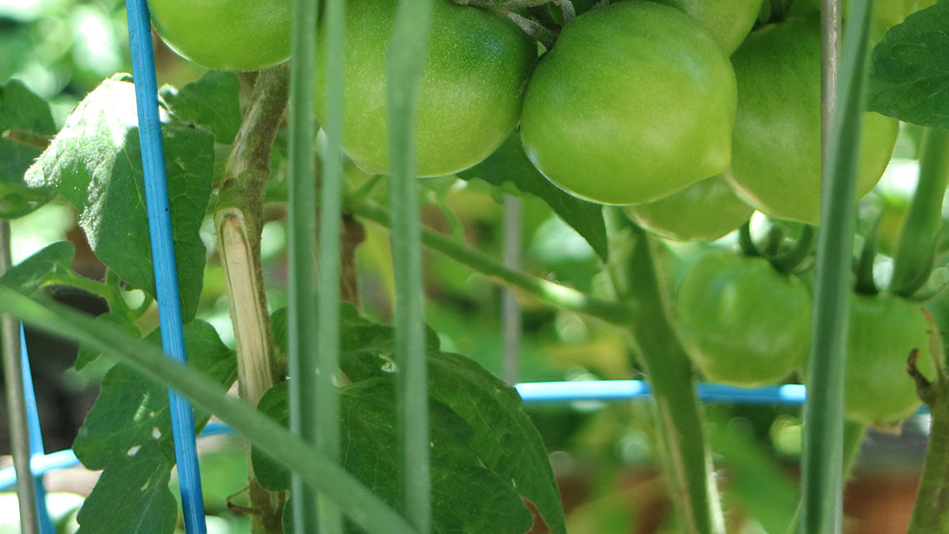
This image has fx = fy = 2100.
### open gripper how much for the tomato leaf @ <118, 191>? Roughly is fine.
2 in.

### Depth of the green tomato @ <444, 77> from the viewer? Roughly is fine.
26 in.

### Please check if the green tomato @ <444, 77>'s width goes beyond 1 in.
Yes.

